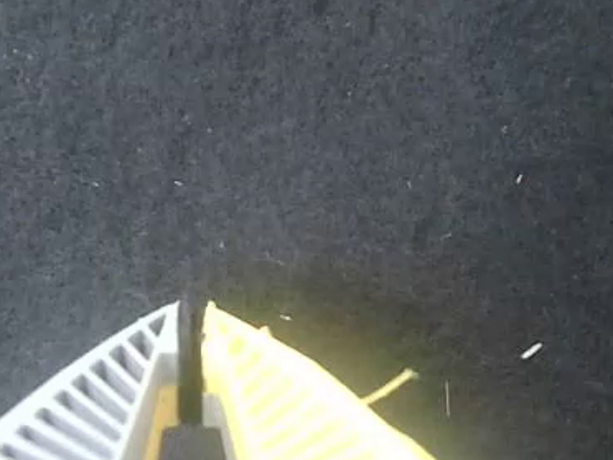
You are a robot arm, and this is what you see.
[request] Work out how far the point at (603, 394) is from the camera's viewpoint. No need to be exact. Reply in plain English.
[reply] From the viewpoint of this photo, the point at (603, 394) is 14 centimetres away.
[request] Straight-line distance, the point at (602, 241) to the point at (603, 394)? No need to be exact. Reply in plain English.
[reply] Straight-line distance, the point at (602, 241) to the point at (603, 394): 3 centimetres.
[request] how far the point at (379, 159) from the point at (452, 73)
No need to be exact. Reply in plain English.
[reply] The distance separating the point at (379, 159) and the point at (452, 73) is roughly 2 centimetres.
